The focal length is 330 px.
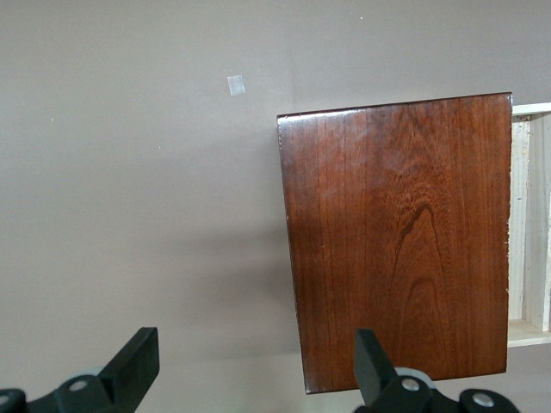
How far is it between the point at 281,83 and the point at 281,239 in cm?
26.7

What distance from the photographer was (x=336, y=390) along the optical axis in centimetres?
41.9

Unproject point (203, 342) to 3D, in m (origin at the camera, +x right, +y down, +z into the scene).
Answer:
(-0.141, 0.251, 0.629)

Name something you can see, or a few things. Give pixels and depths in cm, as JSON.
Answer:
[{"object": "box", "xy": [400, 237], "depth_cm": 38.4}]

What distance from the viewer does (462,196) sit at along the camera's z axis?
1.235 ft

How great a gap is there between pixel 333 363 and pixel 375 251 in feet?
0.50

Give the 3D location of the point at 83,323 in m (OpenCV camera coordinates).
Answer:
(-0.365, 0.211, 0.618)

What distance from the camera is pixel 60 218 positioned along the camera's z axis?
584 mm

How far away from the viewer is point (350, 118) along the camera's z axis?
1.183 feet

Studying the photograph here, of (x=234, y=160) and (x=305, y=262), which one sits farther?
(x=234, y=160)

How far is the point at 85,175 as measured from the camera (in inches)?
22.50

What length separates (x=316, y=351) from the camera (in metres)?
0.41

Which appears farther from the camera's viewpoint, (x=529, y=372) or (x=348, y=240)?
(x=529, y=372)

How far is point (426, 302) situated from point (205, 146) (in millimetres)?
409

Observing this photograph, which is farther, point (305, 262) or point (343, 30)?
point (343, 30)

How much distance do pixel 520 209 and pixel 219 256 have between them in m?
0.47

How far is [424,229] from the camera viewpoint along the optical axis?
383mm

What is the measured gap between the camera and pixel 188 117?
55.7 cm
